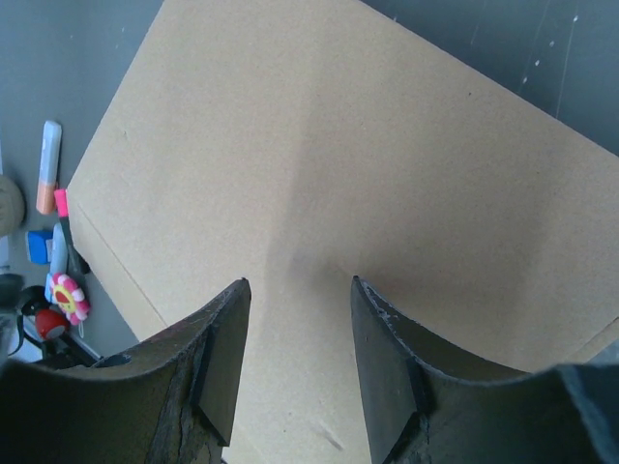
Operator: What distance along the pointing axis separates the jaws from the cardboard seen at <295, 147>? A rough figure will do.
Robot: 2 inches or so.
